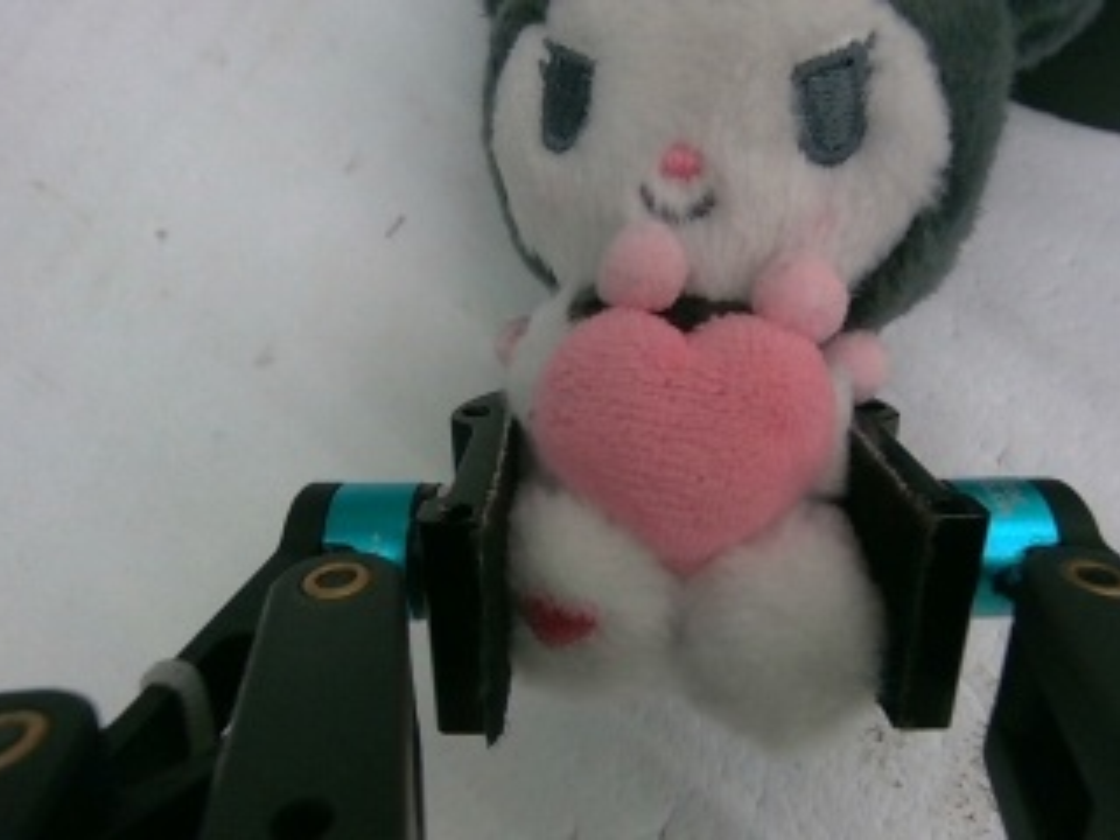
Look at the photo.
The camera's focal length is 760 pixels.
Sorting by position in the frame with the highest in the image listed first, which of the pink heart at (x=684, y=421) or the plush toy at (x=743, y=145) comes first?
a. the plush toy b. the pink heart
a. the plush toy
If this picture were projected onto a screen, which side would the plush toy at (x=743, y=145) be on for the audience in front: left or right?
a. left b. right
b. right
If fog creeps into the image from the bottom edge, which of the plush toy at (x=743, y=145) or the pink heart at (x=684, y=421) is swallowed first?
a. the plush toy b. the pink heart
b. the pink heart
